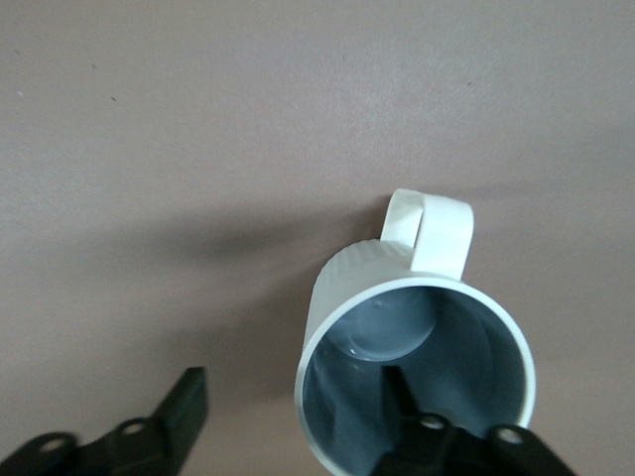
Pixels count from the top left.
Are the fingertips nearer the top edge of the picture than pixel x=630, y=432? yes
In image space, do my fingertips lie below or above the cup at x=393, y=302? below
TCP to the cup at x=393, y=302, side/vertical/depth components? right 5.1 centimeters; up 2.0 centimeters; forward 4.8 centimeters
